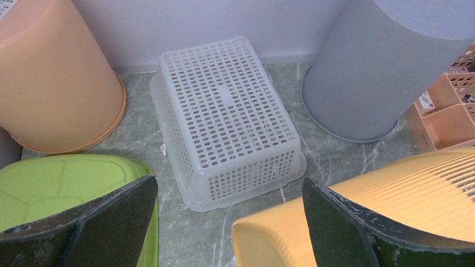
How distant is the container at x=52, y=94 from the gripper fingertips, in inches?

roughly 16.1 in

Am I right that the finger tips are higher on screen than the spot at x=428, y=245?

Yes.

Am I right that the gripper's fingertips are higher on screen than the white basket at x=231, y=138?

No.

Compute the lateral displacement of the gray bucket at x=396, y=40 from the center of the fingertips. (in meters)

It's 0.233 m to the right.

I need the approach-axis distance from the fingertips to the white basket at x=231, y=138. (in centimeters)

22.7 cm or so.

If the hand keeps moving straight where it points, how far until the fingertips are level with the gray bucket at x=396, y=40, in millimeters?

It's 288 mm.

